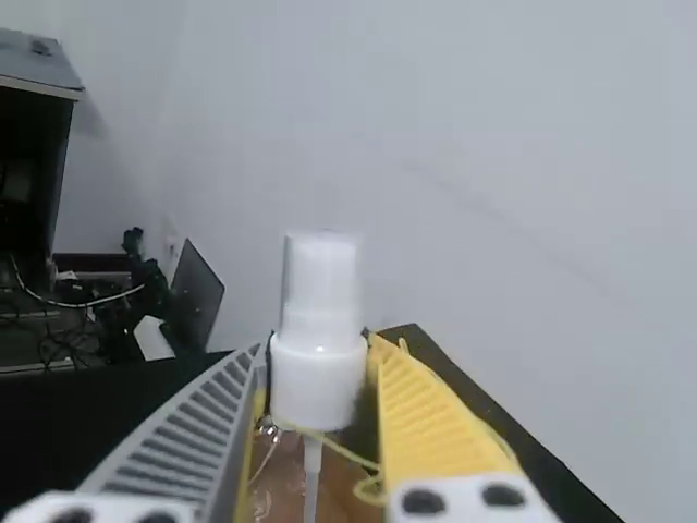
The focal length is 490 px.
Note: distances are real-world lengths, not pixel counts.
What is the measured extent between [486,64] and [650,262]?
0.334 metres

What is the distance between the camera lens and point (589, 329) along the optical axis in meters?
0.624

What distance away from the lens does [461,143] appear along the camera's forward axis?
72.2cm

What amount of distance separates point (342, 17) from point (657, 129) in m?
0.552

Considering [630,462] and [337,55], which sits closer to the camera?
[630,462]

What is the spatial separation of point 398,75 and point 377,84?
0.045m

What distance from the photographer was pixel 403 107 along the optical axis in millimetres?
790

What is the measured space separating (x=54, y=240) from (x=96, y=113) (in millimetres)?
431

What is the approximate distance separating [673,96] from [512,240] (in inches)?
9.73

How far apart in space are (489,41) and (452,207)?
23.2cm

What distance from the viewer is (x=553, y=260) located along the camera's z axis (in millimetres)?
648

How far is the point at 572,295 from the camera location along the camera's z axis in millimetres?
636

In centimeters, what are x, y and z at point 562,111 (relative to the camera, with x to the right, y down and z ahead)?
(26.5, -18.9, 61.3)

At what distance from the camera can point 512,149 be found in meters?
0.666

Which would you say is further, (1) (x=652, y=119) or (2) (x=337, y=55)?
(2) (x=337, y=55)

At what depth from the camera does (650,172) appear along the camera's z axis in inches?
21.83

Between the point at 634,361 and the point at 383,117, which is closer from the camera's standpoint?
the point at 634,361

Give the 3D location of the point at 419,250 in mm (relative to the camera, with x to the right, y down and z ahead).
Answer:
(116, -24, 802)

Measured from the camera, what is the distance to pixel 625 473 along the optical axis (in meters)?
0.610

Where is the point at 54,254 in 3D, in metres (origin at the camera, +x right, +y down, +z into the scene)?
(-0.941, -0.032, 1.582)

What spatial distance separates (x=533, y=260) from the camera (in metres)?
0.668
